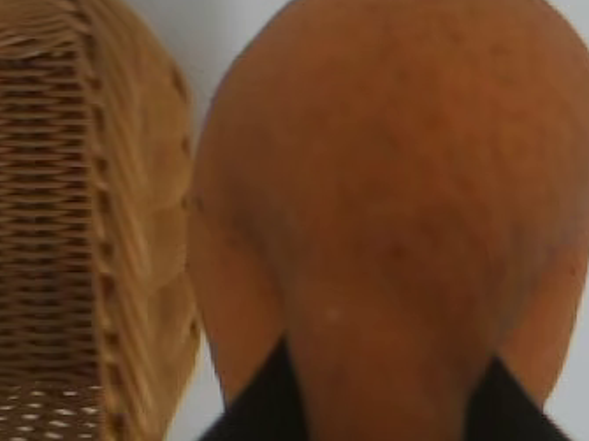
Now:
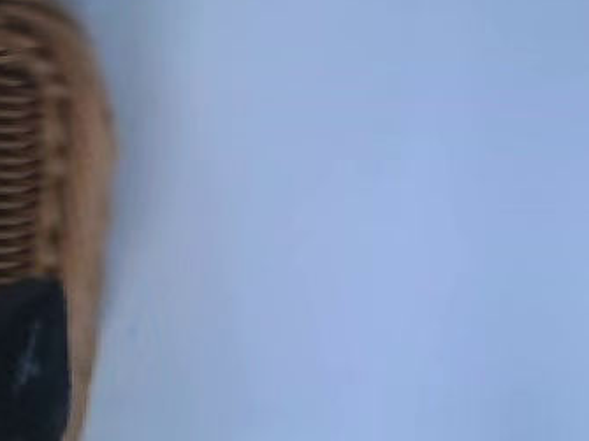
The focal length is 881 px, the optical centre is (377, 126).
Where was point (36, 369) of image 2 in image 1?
on the gripper
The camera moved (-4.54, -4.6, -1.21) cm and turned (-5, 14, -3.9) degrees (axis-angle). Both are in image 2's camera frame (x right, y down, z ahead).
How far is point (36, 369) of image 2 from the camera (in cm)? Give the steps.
In image 1: it moves with the camera, so can't triangulate
Estimated depth ≈ 10.6 cm
